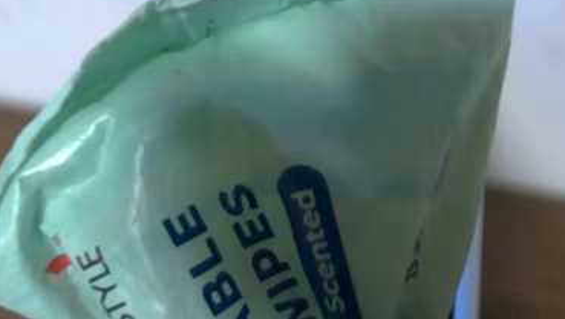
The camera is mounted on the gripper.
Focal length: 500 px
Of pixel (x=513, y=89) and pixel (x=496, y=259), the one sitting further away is pixel (x=496, y=259).
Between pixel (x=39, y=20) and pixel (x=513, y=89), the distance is 20.8 centimetres.
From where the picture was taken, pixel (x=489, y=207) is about 24.6 centimetres away.
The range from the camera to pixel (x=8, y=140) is 29.0 centimetres.
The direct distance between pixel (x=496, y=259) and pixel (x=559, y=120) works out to 7.2 centimetres.
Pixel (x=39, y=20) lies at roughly 23.8 centimetres from the camera.
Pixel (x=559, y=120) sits 20.2 centimetres from the camera.
